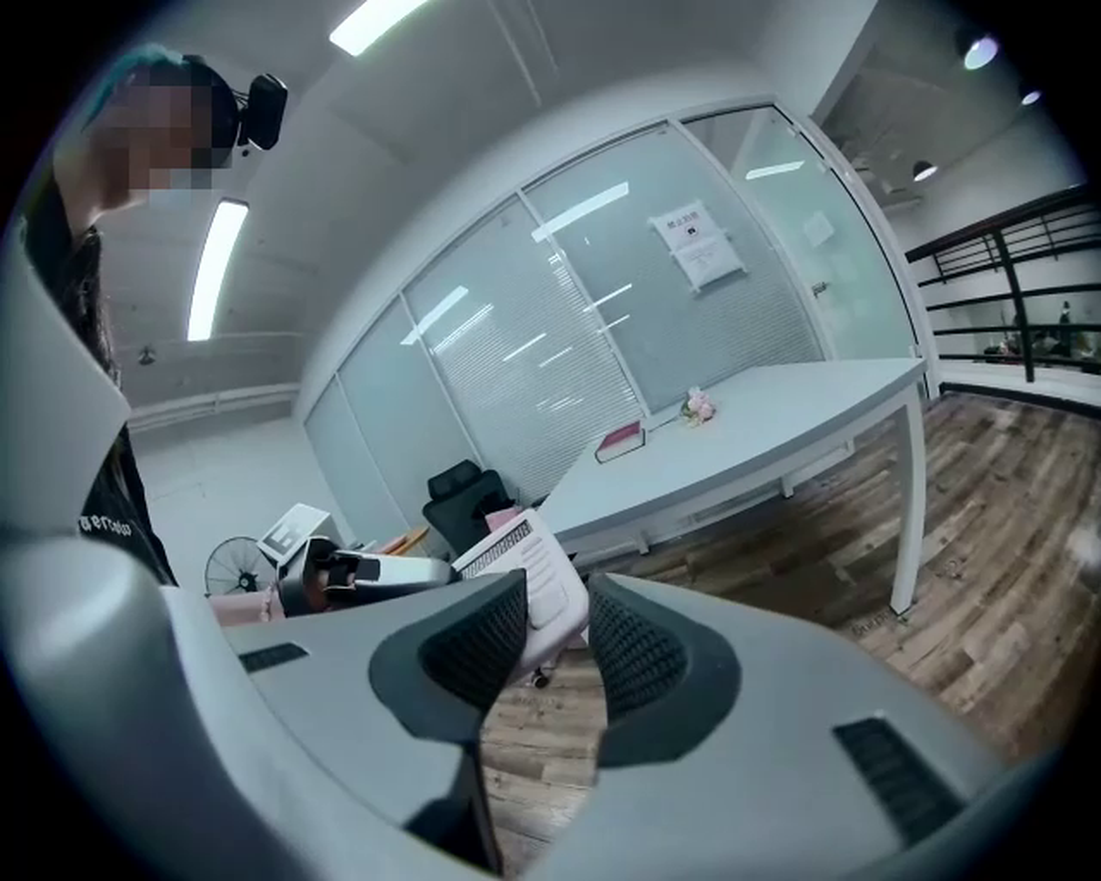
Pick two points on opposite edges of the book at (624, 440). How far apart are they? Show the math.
True size ≈ 19.6 cm
Edges: (595, 455), (644, 430)
Apparent size = sqrt((644 - 595)^2 + (455 - 430)^2) = 55 px
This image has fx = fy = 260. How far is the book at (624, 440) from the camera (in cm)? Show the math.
Depth = focal length * true size / apparent size = 260 * 19.6 / 55 = 92.7 cm
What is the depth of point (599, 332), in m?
1.415
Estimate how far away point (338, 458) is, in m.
2.338
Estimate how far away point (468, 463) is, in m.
1.698
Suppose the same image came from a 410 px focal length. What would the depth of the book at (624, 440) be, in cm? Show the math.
Depth = focal length * true size / apparent size = 410 * 19.6 / 55 = 146.1 cm
